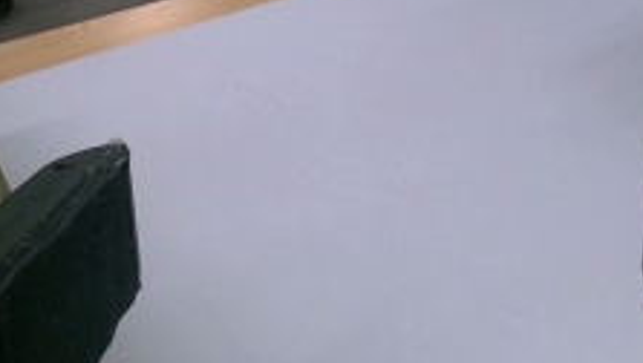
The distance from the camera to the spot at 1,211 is three inches.
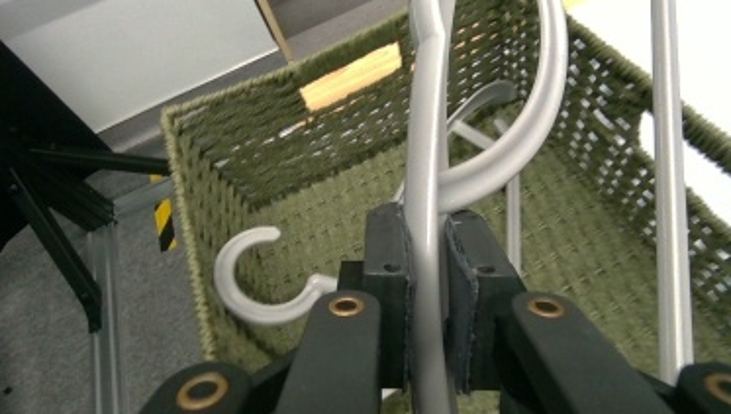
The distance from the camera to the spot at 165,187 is fifty-one inches.
